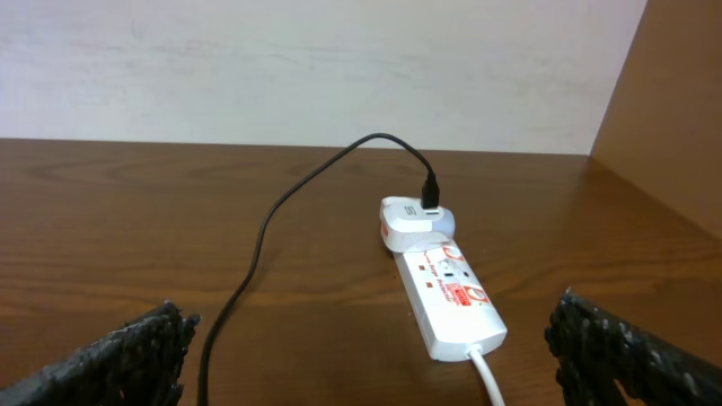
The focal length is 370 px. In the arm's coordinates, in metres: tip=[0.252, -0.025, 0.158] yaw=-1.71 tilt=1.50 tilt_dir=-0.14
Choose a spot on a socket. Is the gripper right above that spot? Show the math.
Socket: at (448, 296)
Spot straight below the gripper: below the picture
Offset right in the picture ≈ 0.085 m
Offset up in the picture ≈ 0.163 m
Picture right, in the arm's axes = (cos(yaw), sin(yaw)) = (cos(-1.71), sin(-1.71)) = (-0.139, -0.990)
Picture up, in the arm's axes = (-sin(yaw), cos(yaw)) = (0.990, -0.139)
Move = offset right × picture right + offset up × picture up = 0.085 × (-0.139, -0.990) + 0.163 × (0.990, -0.139) = (0.150, -0.107) m
Goal = tip + move = (0.252, -0.025) + (0.150, -0.107) = (0.402, -0.132) m
Distance to move = √(0.150² + (-0.107)²) = 0.184 m
Lined up (within 0.02 m)? 0.184 ≥ 0.02, so no
